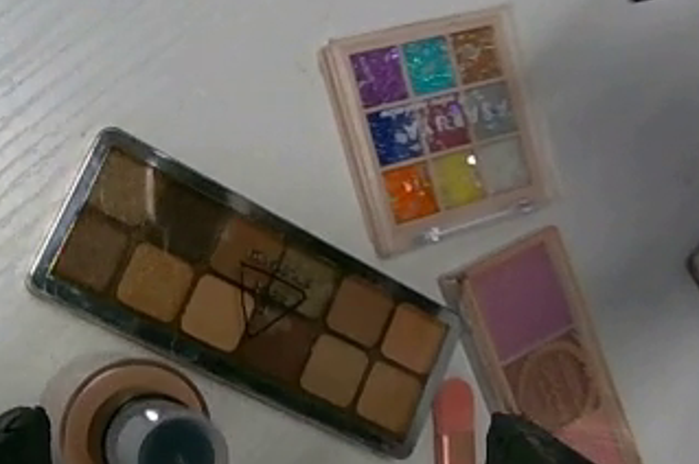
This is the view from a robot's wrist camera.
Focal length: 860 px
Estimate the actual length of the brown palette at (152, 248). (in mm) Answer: 129 mm
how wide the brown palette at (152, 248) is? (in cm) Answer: 5.1 cm
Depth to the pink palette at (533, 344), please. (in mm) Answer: 298 mm
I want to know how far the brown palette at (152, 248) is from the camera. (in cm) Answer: 25.0 cm
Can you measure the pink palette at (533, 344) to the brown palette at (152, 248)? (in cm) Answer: 13.6 cm
